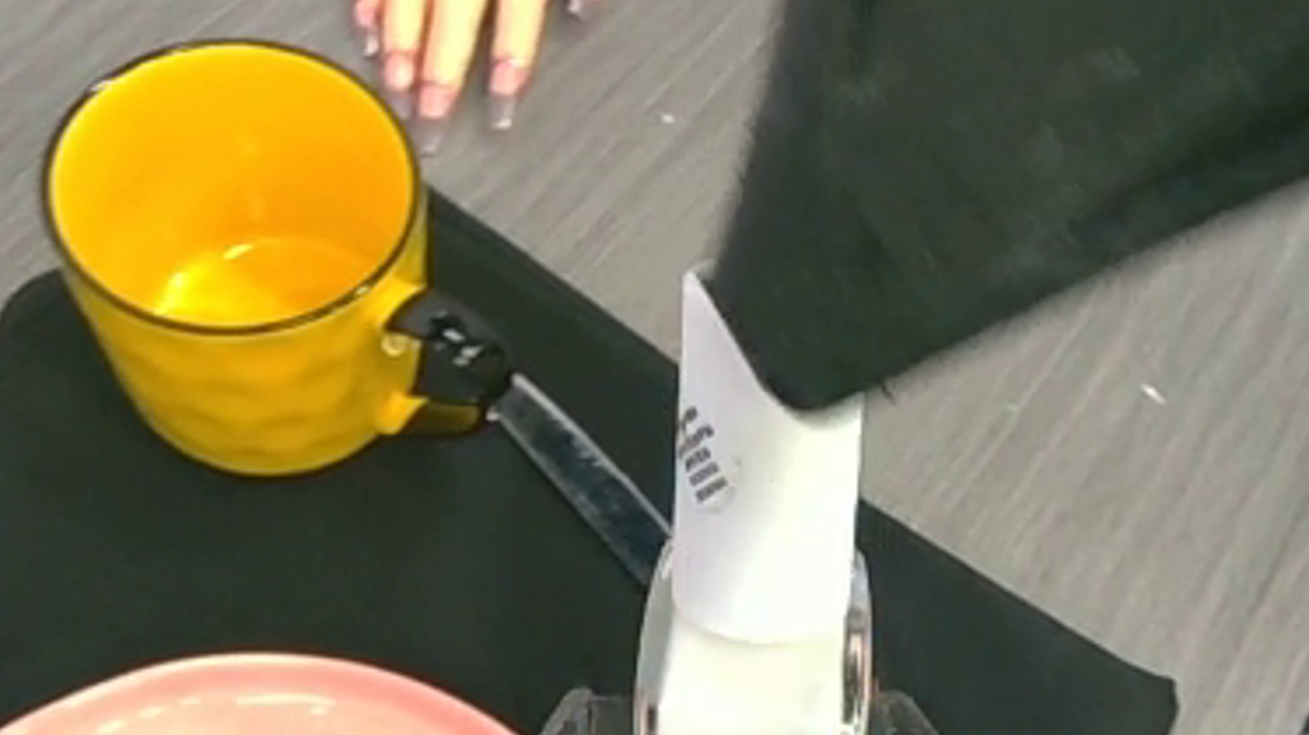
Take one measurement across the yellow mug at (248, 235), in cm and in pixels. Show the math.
True size ~ 11.1 cm
Edges: (168, 51), (345, 455)
Size in pixels = sqrt((345 - 168)**2 + (455 - 51)**2) = 441 px
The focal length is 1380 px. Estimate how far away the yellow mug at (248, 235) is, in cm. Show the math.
Distance from the camera = focal length * true size / size in pixels = 1380 * 11.1 / 441 = 34.7 cm
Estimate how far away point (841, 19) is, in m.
0.080
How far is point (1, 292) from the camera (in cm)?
40.1
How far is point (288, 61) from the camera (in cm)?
34.7
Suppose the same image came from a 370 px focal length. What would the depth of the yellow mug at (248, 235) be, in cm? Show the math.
Distance from the camera = focal length * true size / size in pixels = 370 * 11.1 / 441 = 9.3 cm
